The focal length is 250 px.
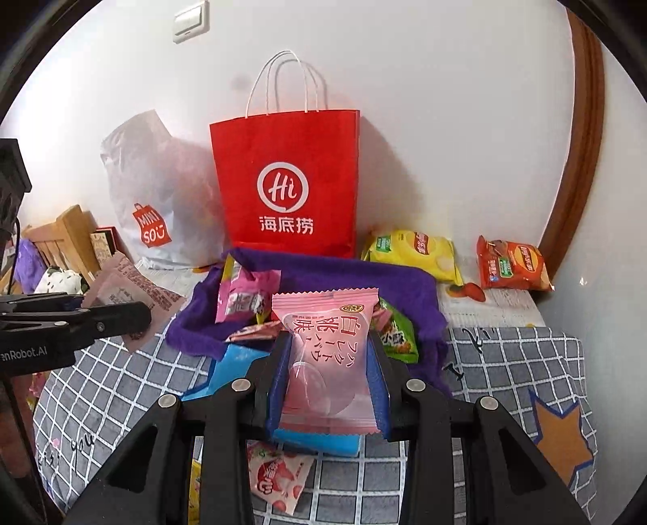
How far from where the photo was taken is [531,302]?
37.9 centimetres

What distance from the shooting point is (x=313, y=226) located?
397mm

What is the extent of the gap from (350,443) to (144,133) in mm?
504

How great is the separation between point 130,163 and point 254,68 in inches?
10.56

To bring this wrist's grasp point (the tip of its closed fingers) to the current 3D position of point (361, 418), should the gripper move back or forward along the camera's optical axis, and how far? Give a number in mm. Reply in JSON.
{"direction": "back", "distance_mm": 35}

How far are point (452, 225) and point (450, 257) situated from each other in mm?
85

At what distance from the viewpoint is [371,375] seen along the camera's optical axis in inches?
3.82

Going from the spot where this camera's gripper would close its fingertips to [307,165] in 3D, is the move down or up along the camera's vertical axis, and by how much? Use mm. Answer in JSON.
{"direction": "up", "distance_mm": 194}

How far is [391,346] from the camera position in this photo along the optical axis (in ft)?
0.916

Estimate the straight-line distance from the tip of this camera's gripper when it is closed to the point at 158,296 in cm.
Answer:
11.3

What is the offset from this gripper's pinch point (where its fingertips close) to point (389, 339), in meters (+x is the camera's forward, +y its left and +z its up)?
(0.153, -0.071, -0.040)

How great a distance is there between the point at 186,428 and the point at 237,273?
0.943ft

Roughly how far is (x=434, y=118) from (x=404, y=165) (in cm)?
10.8

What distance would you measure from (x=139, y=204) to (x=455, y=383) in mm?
580

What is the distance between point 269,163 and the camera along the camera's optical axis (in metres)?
0.343

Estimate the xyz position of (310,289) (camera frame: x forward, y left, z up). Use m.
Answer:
(0.404, 0.029, -0.024)

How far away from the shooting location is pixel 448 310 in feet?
1.215

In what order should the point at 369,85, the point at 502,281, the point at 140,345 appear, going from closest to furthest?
the point at 140,345 → the point at 369,85 → the point at 502,281

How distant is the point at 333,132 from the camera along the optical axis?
11.71 inches

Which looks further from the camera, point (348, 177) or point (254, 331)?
point (348, 177)

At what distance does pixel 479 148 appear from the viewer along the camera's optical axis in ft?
1.165

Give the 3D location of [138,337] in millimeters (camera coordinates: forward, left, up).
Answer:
(123, 121, -40)

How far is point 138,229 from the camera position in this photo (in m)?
0.399

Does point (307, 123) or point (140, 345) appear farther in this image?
point (307, 123)

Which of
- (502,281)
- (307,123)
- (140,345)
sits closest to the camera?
(140,345)

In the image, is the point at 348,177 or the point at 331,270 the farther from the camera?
the point at 331,270

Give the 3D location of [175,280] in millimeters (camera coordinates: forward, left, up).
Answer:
(429, 303, -12)
